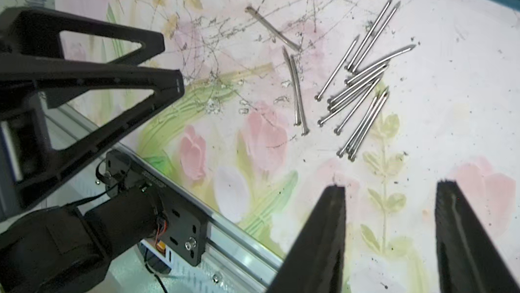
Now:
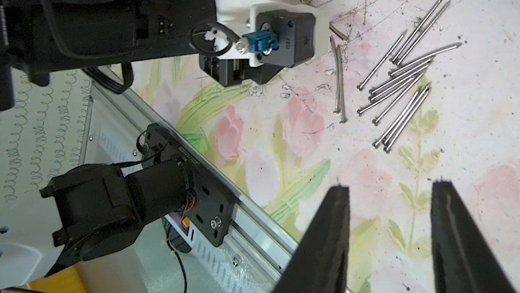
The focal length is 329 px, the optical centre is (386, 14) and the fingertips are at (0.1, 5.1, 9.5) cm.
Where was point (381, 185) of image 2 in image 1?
[349, 192]
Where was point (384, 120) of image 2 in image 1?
[346, 128]
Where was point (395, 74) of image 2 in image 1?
[352, 81]
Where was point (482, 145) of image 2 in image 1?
[443, 145]
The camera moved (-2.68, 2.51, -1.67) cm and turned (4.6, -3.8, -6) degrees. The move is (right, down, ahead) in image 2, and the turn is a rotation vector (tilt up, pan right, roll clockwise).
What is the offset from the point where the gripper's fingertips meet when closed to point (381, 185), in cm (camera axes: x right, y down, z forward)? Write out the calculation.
Same point in image 1: (349, 192)
Lens distortion: small
Without the rotation = (349, 192) rotated by (-4.6, 3.8, 6) degrees = (349, 222)
Shift in y = 222 − 185 = 37 px
Pixels from centre = 222 − 14 = 208 px
Depth = (focal length × move down − pixels from centre × move ahead) ÷ shift = (329 × 2.51 − 208 × (-1.67)) ÷ 37 = (825.79 − (-347.36)) ÷ 37 = 1173.15 ÷ 37 = 31.7 cm
Right of the camera ≈ -0.5 cm
Down from the camera ≈ 15.3 cm
Offset = (right, down, depth) − fingertips = (-0.5, 15.3, 31.7) − (0.1, 5.1, 9.5) = (-0.6, 10.2, 22.2) cm
If I closed now, would that point be between the fingertips? no
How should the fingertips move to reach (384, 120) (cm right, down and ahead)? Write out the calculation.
Same point in image 1: (346, 128)
Lens distortion: small
Without the rotation = (346, 128) rotated by (-4.6, 3.8, 6) degrees = (354, 154)
Shift in y = 154 − 120 = 34 px
Pixels from centre = 154 − 14 = 140 px
Depth = (focal length × move down − pixels from centre × move ahead) ÷ shift = (329 × 2.51 − 140 × (-1.67)) ÷ 34 = (825.79 − (-233.8)) ÷ 34 = 1059.59 ÷ 34 = 31.2 cm
Right of the camera ≈ -0.2 cm
Down from the camera ≈ 9.3 cm
Offset = (right, down, depth) − fingertips = (-0.2, 9.3, 31.2) − (0.1, 5.1, 9.5) = (-0.3, 4.2, 21.7) cm
If I closed now, would that point be between the fingertips? no
